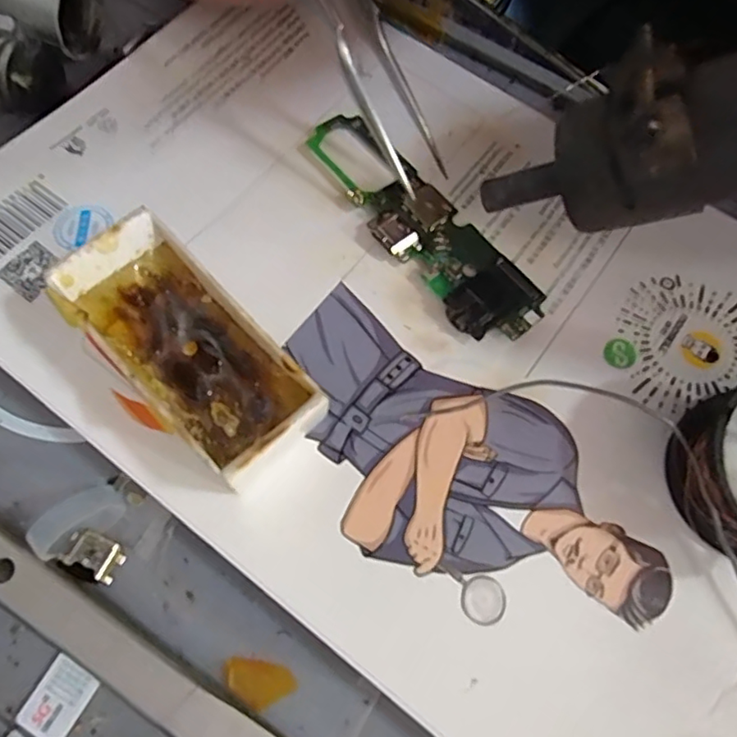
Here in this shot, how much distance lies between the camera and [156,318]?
102 mm

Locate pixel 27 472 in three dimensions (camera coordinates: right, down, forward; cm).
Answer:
(-6.6, 2.0, 11.1)

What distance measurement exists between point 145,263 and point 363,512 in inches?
2.34

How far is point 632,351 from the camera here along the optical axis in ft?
0.37

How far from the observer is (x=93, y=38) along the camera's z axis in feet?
0.49

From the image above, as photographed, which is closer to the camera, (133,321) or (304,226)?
(133,321)

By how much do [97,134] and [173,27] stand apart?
1.43 inches

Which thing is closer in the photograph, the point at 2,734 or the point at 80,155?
the point at 2,734

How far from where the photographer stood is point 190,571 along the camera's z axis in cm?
10.6

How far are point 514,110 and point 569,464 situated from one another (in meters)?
0.08

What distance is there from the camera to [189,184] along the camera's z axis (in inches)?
4.95

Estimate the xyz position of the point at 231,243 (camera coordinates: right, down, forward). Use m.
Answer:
(-0.029, -0.026, 0.121)

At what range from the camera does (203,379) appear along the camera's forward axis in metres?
0.10

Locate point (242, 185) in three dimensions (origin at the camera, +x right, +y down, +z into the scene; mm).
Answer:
(-28, -40, 126)

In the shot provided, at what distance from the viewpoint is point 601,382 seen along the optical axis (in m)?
0.11

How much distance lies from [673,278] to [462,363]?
4.9 cm

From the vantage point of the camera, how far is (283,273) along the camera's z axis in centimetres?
11.9

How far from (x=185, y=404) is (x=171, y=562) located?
0.03 meters

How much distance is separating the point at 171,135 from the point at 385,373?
0.07 meters

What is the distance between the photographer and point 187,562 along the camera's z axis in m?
0.11
